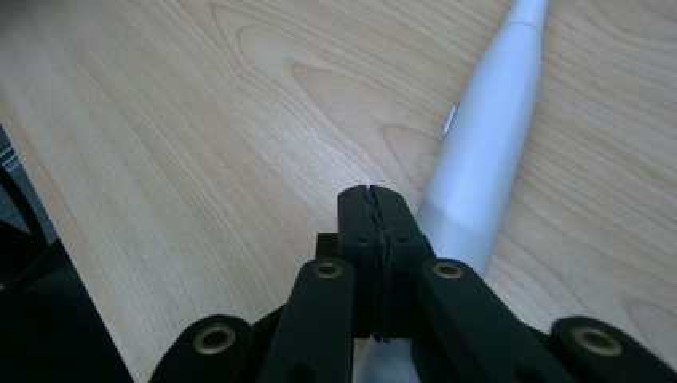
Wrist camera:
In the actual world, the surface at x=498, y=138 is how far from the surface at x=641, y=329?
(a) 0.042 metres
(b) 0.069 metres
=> b
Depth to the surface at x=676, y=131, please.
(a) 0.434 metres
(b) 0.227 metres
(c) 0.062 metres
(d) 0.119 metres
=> d
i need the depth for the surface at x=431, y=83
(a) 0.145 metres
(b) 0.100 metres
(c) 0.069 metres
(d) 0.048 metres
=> a
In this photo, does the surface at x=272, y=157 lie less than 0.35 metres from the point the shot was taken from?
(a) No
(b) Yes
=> b
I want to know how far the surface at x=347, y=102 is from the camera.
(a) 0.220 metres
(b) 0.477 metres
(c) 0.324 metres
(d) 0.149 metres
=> d
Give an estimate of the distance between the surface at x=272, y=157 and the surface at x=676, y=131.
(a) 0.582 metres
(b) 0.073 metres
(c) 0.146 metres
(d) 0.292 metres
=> c
